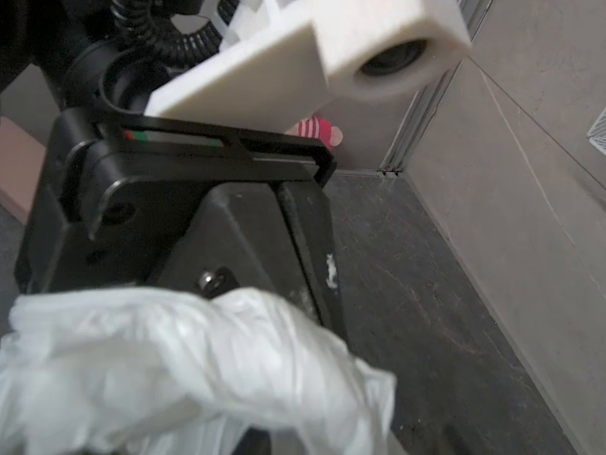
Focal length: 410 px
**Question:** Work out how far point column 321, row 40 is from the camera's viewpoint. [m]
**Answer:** Depth: 0.091 meters.

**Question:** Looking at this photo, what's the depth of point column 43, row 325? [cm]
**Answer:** Estimated at 10.0 centimeters.

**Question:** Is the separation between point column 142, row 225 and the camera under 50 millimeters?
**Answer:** Nope

